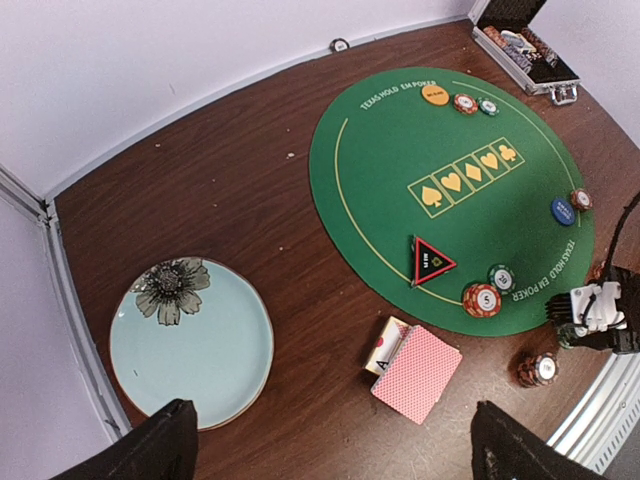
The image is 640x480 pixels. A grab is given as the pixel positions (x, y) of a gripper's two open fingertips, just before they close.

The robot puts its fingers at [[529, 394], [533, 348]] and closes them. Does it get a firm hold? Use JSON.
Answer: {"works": true}

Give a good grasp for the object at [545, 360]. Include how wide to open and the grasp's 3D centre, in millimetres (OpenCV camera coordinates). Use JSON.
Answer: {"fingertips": [[532, 346], [534, 395]], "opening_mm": 63, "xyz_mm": [259, 153, 352]}

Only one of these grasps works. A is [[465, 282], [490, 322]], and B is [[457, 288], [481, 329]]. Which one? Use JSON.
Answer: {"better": "A", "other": "slips"}

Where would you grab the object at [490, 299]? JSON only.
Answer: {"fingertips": [[467, 278], [489, 325]]}

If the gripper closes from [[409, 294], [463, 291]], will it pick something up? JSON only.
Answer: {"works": false, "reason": "misses"}

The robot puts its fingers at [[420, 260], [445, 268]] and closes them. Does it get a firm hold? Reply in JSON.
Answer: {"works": false, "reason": "too_narrow"}

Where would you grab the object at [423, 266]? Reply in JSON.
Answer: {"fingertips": [[395, 269], [454, 249]]}

